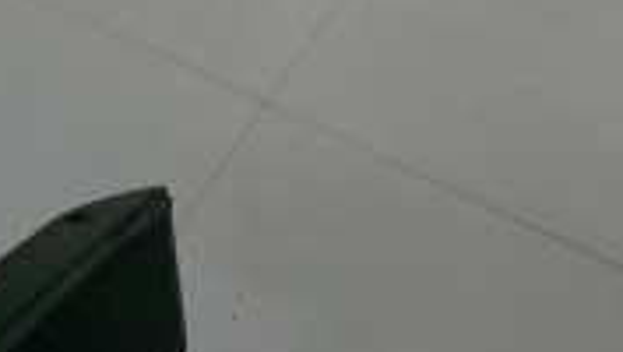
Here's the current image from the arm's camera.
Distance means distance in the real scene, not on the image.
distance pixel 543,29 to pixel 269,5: 7.7 cm.
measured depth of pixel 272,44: 21.5 cm.
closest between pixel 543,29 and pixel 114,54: Pixel 543,29.
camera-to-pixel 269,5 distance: 22.1 cm.
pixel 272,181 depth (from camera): 19.7 cm.
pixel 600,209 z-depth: 17.2 cm.
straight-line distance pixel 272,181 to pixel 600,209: 8.1 cm.
